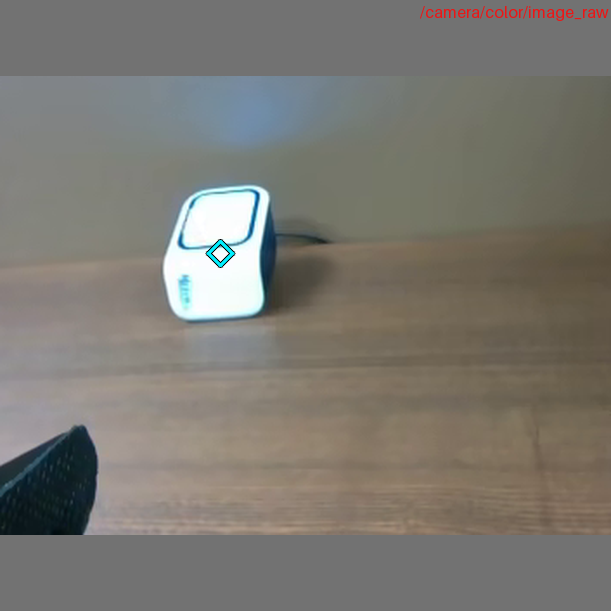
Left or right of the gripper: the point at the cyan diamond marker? left
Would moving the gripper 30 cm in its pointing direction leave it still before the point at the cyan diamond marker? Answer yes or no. yes
